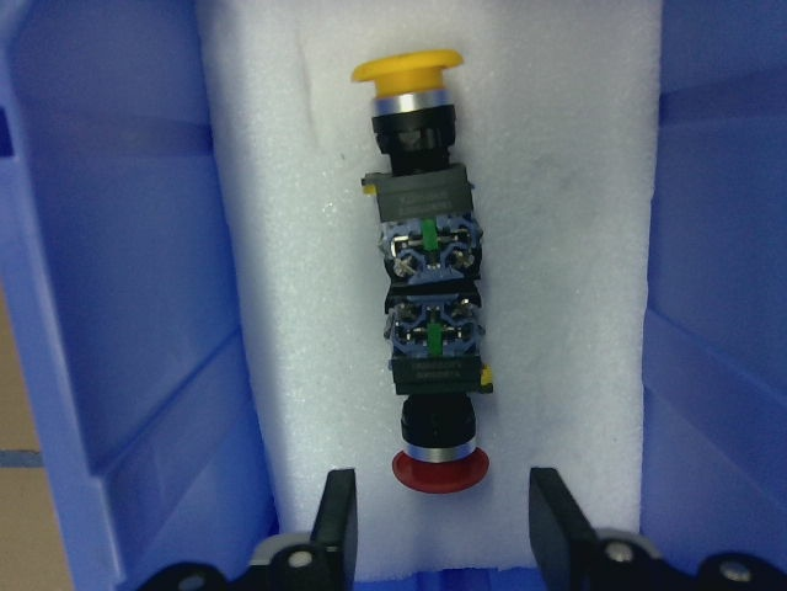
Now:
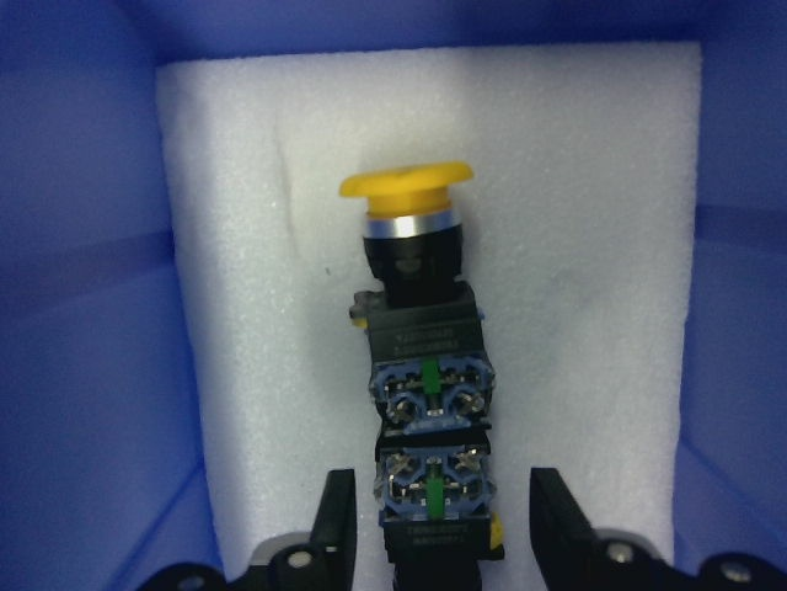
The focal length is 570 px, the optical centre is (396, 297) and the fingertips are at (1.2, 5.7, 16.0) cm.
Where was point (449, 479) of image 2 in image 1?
[446, 324]
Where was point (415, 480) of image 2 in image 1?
[417, 325]
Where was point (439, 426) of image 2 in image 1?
[436, 277]
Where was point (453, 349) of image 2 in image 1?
[447, 209]
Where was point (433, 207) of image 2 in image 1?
[429, 87]
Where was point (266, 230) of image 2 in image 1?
[290, 122]
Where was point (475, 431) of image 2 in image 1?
[466, 281]
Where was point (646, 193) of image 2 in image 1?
[616, 85]
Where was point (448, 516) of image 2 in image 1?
[445, 354]
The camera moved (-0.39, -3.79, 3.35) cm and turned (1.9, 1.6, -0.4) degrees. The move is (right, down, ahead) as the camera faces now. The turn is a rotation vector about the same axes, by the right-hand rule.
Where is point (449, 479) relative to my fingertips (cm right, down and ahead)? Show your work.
Same point in image 1: (446, 324)
Lens distortion: small
With the camera's turn undone = (446, 324) rotated by (-1.9, -1.6, 0.4) degrees = (430, 343)
Shift in y = 343 - 479 = -136 px
Pixels from centre = 343 - 297 = 46 px
Depth = (focal length * move down - pixels from centre * move ahead) / shift = (570 * (-3.79) - 46 * 3.35) / (-136) = (-2160.3 - 154.1) / (-136) = -2314.4 / (-136) = 17.0 cm
Right of the camera = (x - centre x) * depth / focal length = (449 - 396) * 17.0 / 570 = 1.6 cm
Down from the camera = (y - centre y) * depth / focal length = (479 - 297) * 17.0 / 570 = 5.4 cm
Offset = (right, down, depth) - fingertips = (1.6, 5.4, 17.0) - (1.2, 5.7, 16.0) = (0.4, -0.3, 1.0) cm
Between the fingers? maybe
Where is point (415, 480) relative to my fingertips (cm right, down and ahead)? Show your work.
Same point in image 1: (417, 325)
Lens distortion: small
With the camera's turn undone = (417, 325) rotated by (-1.9, -1.6, 0.4) degrees = (401, 344)
Shift in y = 344 - 480 = -136 px
Pixels from centre = 344 - 297 = 47 px
Depth = (focal length * move down - pixels from centre * move ahead) / shift = (570 * (-3.79) - 47 * 3.35) / (-136) = (-2160.3 - 157.45) / (-136) = -2317.75 / (-136) = 17.0 cm
Right of the camera = (x - centre x) * depth / focal length = (415 - 396) * 17.0 / 570 = 0.6 cm
Down from the camera = (y - centre y) * depth / focal length = (480 - 297) * 17.0 / 570 = 5.5 cm
Offset = (right, down, depth) - fingertips = (0.6, 5.5, 17.0) - (1.2, 5.7, 16.0) = (-0.6, -0.2, 1.0) cm
Between the fingers? maybe
